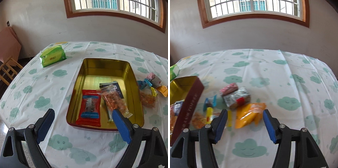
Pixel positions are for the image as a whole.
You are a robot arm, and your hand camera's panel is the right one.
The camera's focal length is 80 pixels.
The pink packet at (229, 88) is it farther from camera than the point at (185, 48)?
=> no
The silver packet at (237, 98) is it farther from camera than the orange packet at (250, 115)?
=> yes
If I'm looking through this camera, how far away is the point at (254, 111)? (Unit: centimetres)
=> about 14.4 centimetres
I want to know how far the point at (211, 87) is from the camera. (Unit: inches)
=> about 9.4 inches
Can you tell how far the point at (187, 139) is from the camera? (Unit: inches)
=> about 1.5 inches
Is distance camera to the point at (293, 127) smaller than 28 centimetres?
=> yes
